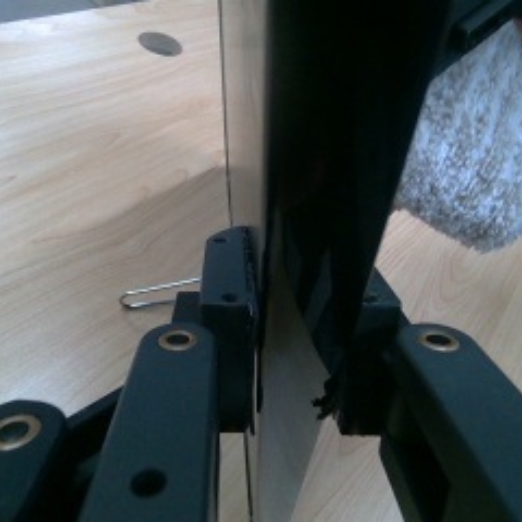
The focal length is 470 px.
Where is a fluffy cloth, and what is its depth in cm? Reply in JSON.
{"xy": [479, 159], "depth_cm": 14.4}
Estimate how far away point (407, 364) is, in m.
0.072
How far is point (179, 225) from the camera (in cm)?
35.0
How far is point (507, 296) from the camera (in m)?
0.408
